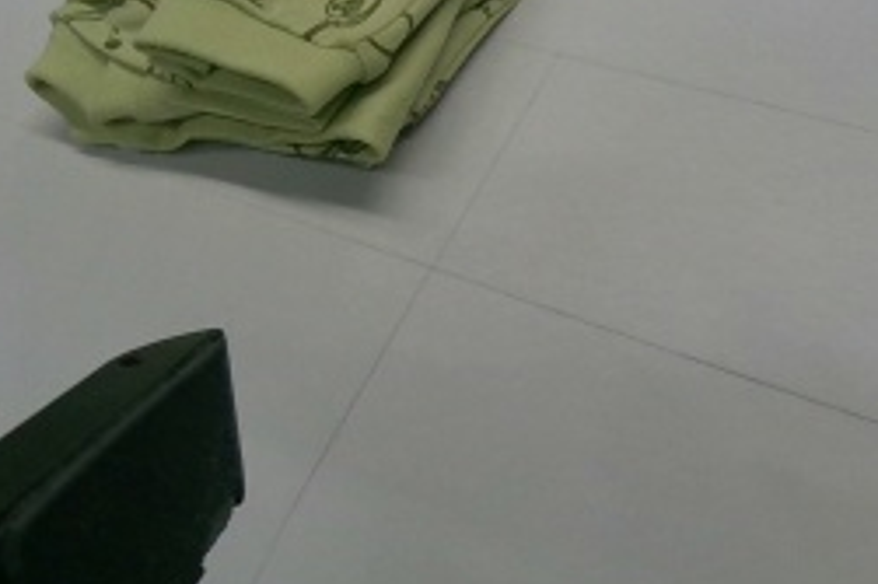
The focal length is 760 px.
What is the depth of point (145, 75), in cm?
23.5
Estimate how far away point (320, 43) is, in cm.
21.7
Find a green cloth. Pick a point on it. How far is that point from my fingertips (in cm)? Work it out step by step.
Where the fingertips would meet: at (600, 375), depth ≈ 11.2 cm
Green cloth: at (271, 26), depth ≈ 22.0 cm
Ahead = object depth - fingertip depth = 22.0 - 11.2 = 10.8 cm
Right of the fingertips ≈ -8.7 cm
Down from the fingertips ≈ -9.4 cm
Straight-line distance = √(ahead² + right² + down²) = √(10.8² + (-8.7)² + (-9.4)²) = 16.8 cm
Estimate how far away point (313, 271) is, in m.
0.227
